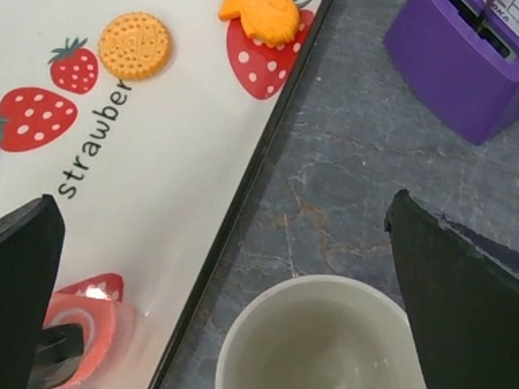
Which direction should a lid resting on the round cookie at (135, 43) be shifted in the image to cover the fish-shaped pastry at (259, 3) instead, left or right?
right

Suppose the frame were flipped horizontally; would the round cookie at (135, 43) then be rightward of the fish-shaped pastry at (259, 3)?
yes

